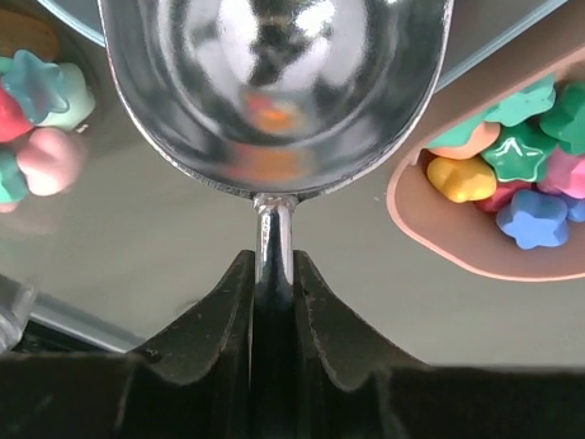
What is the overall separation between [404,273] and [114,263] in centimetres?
16.4

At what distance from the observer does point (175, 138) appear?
0.359 feet

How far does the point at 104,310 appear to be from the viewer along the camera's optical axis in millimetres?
351

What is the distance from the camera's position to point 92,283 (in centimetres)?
31.2

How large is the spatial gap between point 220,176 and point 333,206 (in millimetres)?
117

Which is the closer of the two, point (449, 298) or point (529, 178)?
point (529, 178)

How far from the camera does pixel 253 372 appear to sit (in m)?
0.108

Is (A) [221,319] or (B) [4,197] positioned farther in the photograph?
(B) [4,197]

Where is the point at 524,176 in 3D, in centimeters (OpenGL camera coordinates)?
(7.8, 1.4, -16.6)

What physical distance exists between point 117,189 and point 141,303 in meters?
0.134

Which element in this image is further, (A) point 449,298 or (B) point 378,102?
(A) point 449,298

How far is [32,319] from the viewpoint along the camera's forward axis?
1.217ft

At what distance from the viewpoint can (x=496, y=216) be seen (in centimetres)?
18.8

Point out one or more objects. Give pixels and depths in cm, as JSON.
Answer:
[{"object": "scoop", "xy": [262, 23], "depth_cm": 10.0}]

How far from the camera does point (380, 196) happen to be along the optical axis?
0.217 meters

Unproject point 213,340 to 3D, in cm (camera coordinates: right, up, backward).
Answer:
(-1.3, -2.1, -8.6)

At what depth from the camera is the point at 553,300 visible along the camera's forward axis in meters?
0.296
